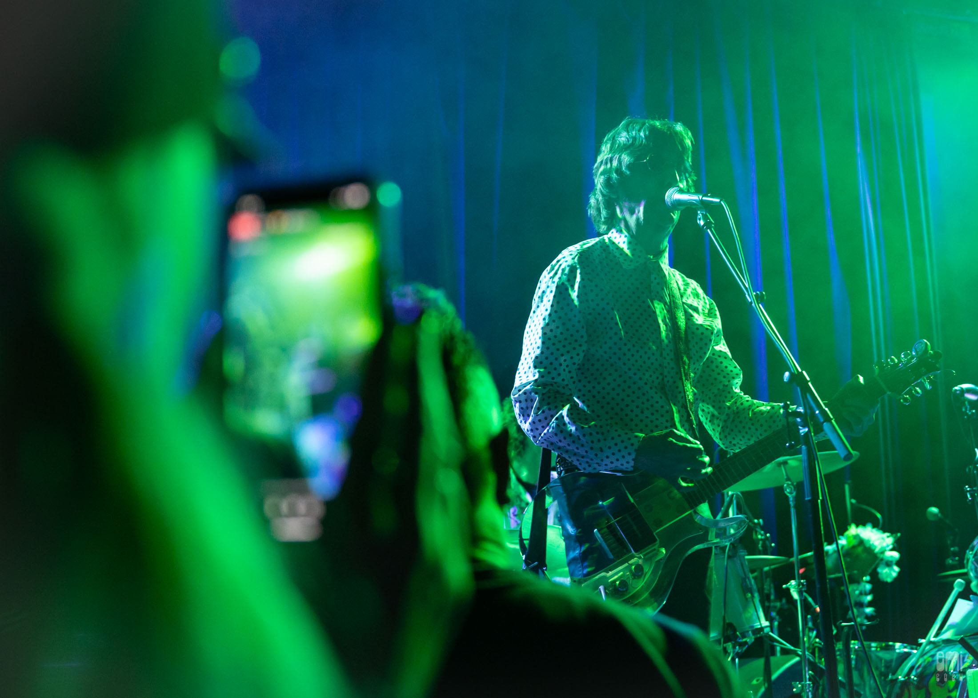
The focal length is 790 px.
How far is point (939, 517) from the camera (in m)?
3.938
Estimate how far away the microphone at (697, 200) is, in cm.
211.9
